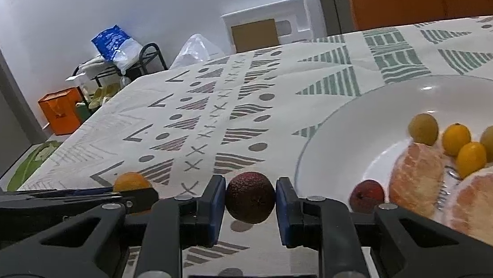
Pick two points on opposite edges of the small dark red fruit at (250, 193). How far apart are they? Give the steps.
Physical size ≈ 2.1 cm
Edges: (250, 171), (250, 224)
Apparent size = 224 - 171 = 53 px
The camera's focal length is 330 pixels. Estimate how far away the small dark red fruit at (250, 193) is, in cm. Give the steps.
Depth = focal length · physical size / apparent size = 330 · 2.1 / 53 = 13.1 cm
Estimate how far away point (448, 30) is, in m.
0.42
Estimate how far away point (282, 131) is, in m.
0.33
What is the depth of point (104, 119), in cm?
50.9
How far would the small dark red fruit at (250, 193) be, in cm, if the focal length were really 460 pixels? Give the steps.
Depth = focal length · physical size / apparent size = 460 · 2.1 / 53 = 18.2 cm
